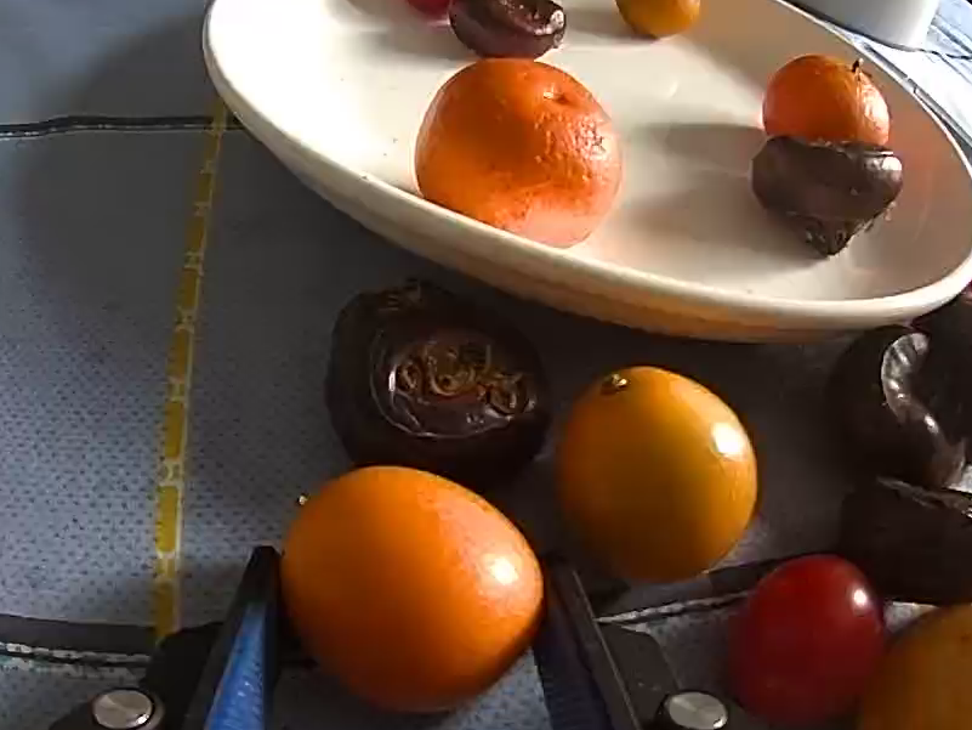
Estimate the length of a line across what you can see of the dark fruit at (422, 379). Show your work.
True span ≈ 4.2 cm
Edges: (328, 358), (546, 408)
Span in the image = √((546 - 328)² + (408 - 358)²) = 224 px
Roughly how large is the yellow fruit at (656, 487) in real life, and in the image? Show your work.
True span ≈ 3.6 cm
Edges: (656, 368), (656, 582)
Span in the image = 582 - 368 = 214 px
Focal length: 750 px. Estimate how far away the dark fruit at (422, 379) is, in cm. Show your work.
Depth = focal length · true span / span in the image = 750 · 4.2 / 224 = 14.1 cm
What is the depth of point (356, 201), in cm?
14.6
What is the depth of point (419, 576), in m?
0.098
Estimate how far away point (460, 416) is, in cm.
13.1
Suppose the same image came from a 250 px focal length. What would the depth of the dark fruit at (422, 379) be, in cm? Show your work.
Depth = focal length · true span / span in the image = 250 · 4.2 / 224 = 4.7 cm
